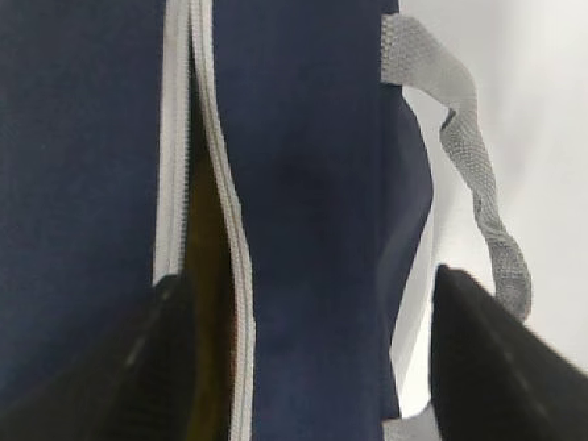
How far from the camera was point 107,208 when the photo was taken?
151mm

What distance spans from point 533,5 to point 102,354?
34.2cm

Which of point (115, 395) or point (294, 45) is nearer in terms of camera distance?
point (115, 395)

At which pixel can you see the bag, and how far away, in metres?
(299, 153), 0.151 metres

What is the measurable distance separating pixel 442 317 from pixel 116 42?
96 mm

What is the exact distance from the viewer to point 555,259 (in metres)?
0.355

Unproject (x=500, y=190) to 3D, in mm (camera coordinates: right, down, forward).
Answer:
(116, -17, 359)

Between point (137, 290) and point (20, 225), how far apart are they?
3.2 cm

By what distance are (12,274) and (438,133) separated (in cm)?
26.1

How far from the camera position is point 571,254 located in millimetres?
354

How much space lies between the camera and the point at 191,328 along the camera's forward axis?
0.386ft

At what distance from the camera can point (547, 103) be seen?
35.6cm

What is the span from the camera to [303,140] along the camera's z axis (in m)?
0.150

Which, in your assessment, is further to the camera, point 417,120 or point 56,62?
point 417,120

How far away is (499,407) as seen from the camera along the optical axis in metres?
0.085

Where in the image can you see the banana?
(201, 285)

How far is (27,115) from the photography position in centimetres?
15.5

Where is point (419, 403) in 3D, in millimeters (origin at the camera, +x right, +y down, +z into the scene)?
(70, 101, 364)

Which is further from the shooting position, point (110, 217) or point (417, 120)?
point (417, 120)
